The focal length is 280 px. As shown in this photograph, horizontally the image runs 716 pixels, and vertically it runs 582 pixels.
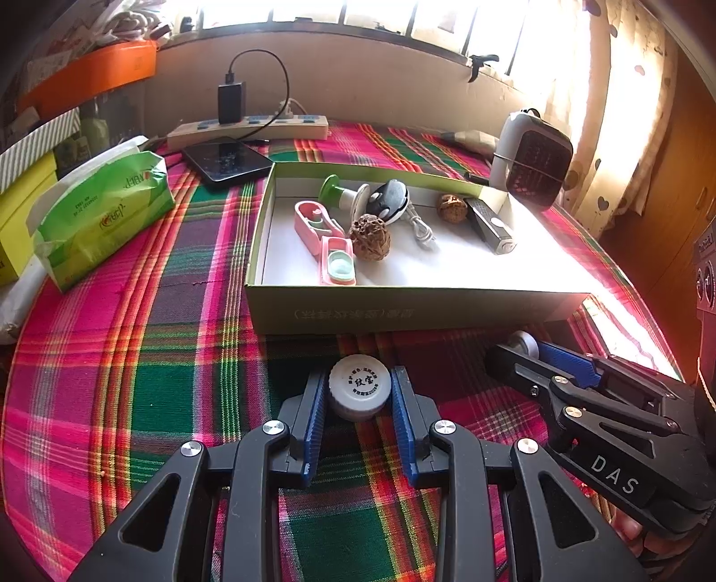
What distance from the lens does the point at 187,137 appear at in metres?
0.296

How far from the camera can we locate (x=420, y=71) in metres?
0.415

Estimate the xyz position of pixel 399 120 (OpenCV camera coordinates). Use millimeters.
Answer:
(92, -403, 502)

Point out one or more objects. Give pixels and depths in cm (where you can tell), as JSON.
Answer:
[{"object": "power strip", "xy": [251, 128], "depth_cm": 31.9}, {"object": "green tissue pack", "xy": [103, 215]}, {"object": "phone", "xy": [226, 159], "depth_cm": 25.7}, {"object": "open box", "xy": [403, 309], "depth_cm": 13.3}, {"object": "small white bottle", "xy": [359, 386], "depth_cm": 11.1}]

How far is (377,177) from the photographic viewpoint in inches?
8.79

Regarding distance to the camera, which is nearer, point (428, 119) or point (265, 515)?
point (265, 515)

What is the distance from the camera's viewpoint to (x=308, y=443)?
0.242 ft

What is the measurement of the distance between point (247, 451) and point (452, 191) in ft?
0.860

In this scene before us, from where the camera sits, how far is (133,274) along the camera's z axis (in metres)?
0.147

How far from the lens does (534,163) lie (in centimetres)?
27.2

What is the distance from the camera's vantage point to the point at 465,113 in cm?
50.1

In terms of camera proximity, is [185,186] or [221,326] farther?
[185,186]

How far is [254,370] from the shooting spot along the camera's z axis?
0.412 feet

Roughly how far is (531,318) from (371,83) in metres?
0.538

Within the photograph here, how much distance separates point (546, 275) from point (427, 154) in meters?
0.301

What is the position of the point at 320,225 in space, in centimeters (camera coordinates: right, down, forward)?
(-2.6, -5.5, 18.4)

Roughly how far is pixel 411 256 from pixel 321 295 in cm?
10.3

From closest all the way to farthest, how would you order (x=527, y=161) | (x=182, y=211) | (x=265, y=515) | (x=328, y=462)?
(x=265, y=515) → (x=328, y=462) → (x=182, y=211) → (x=527, y=161)
